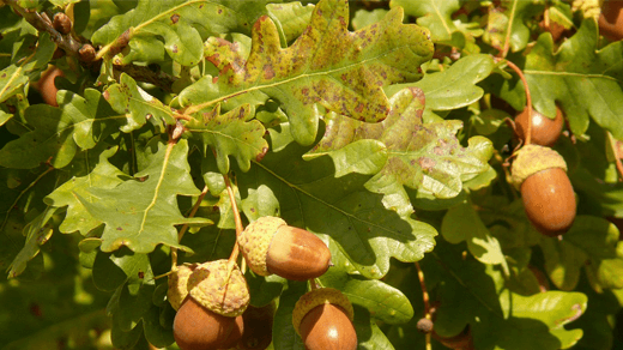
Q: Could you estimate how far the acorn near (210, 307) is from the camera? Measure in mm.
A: 266 mm
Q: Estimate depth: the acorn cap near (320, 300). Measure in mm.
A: 282 mm
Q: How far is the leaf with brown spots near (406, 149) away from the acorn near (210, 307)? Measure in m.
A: 0.072 m
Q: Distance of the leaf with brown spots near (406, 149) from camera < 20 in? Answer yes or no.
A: Yes
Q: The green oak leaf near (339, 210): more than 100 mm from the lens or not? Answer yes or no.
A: Yes
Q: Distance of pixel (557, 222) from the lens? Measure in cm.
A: 31.2 cm
